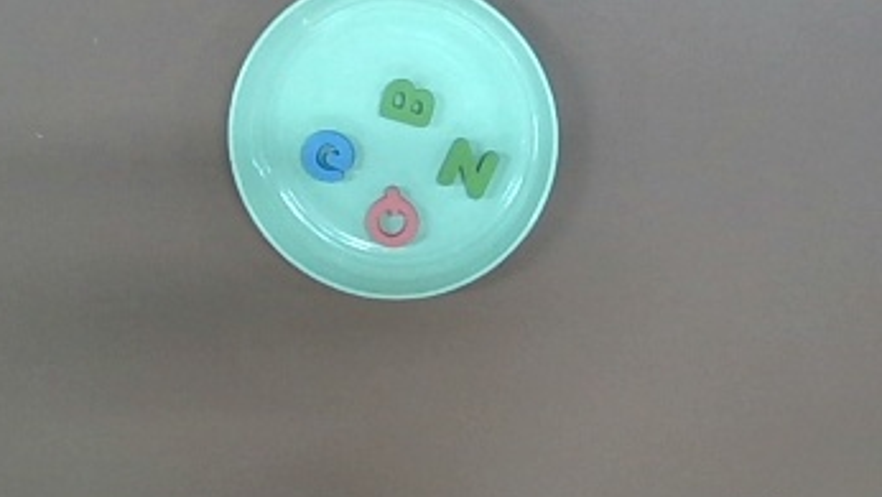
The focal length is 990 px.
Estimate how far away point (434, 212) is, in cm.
62.2
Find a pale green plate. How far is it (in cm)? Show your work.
Location: (286, 240)
Edge pixels: (228, 136), (559, 136)
Span in the image = 559 − 228 = 331 px
Actual span ≈ 20.0 cm
Depth = focal length × actual span ÷ span in the image = 990 × 20.0 ÷ 331 = 59.8 cm
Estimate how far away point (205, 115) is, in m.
0.618
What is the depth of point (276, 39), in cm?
58.9
